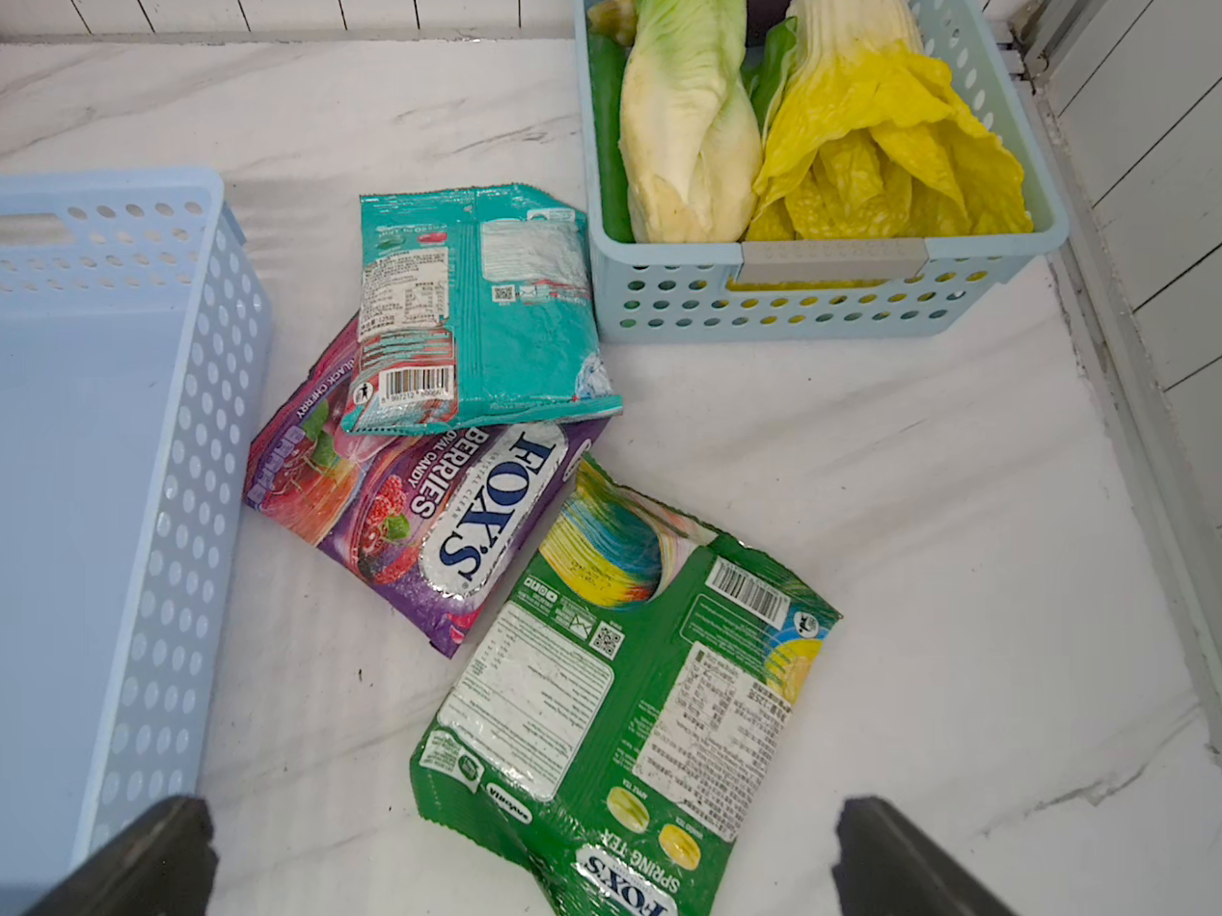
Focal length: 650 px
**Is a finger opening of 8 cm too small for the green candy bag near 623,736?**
yes

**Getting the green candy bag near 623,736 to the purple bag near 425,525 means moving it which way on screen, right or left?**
left

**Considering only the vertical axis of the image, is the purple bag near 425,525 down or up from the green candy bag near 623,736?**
up

